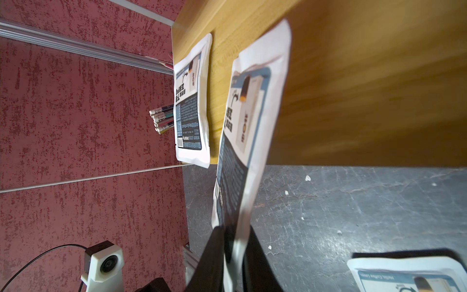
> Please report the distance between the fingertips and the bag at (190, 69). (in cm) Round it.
roughly 16 cm
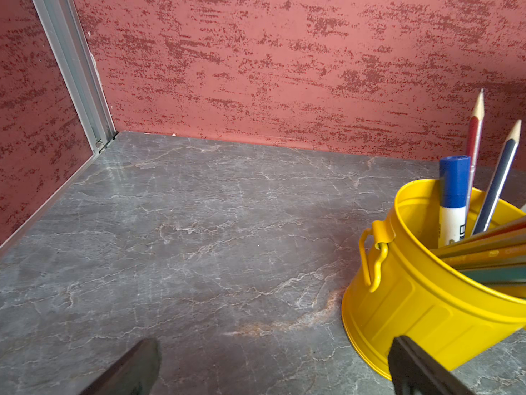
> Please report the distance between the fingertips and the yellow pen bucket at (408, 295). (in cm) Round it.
roughly 9 cm
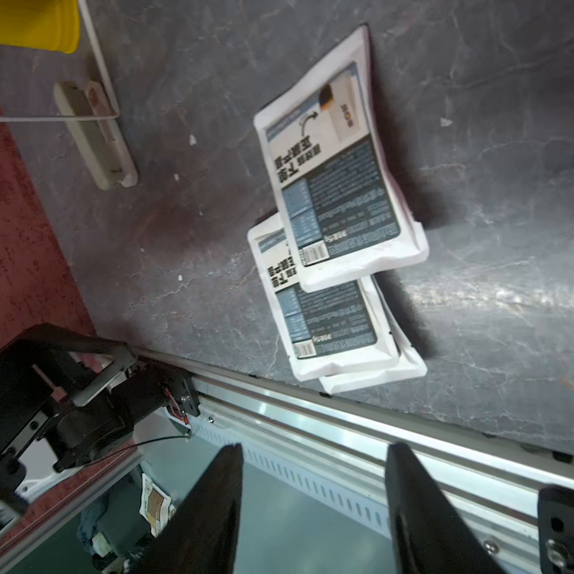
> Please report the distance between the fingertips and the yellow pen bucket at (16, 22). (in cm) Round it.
roughly 44 cm
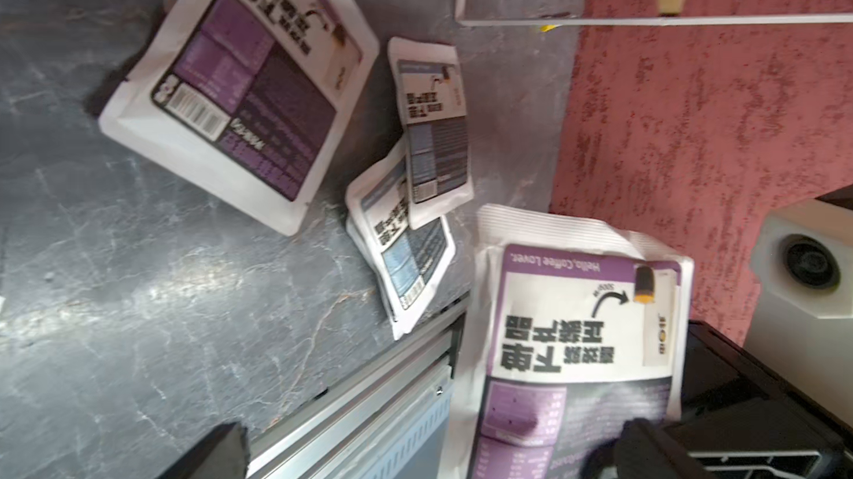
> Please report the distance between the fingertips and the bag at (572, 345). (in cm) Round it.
roughly 6 cm
